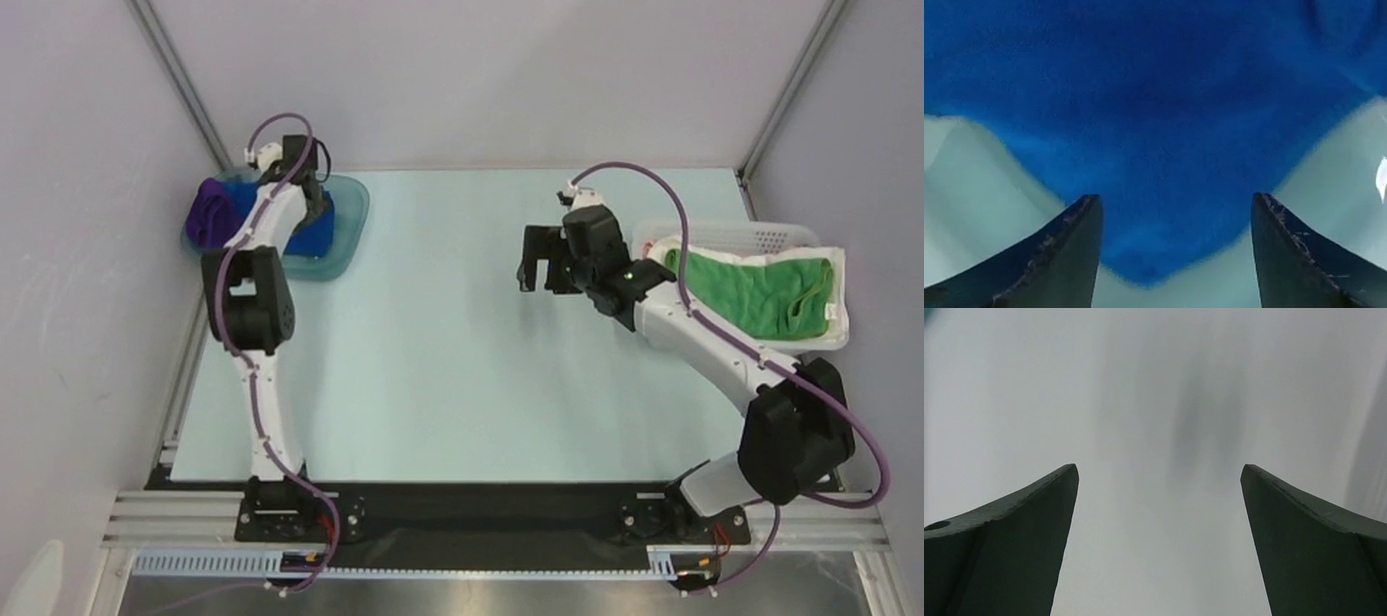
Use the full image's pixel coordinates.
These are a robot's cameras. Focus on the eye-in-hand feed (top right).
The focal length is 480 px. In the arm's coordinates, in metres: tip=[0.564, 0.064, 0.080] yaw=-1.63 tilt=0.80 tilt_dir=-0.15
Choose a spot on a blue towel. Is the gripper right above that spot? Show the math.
Blue towel: at (1127, 33)
Where the gripper would land: (1161, 176)
Error right in the image: about -0.012 m
Error up in the image: about 0.057 m
Image right, in the arm's axes = (cos(yaw), sin(yaw)) = (cos(-1.63), sin(-1.63)) = (-0.059, -0.998)
Image up, in the arm's axes = (-sin(yaw), cos(yaw)) = (0.998, -0.059)
Move = error right * image right + error up * image up = -0.012 * (-0.059, -0.998) + 0.057 * (0.998, -0.059) = (0.058, 0.009) m
Goal = tip + move = (0.564, 0.064) + (0.058, 0.009) = (0.622, 0.073) m
Length of the move = sqrt(0.058^2 + 0.009^2) = 0.059 m
Lined up (within 0.02 m)? 0.059 >= 0.02, so no
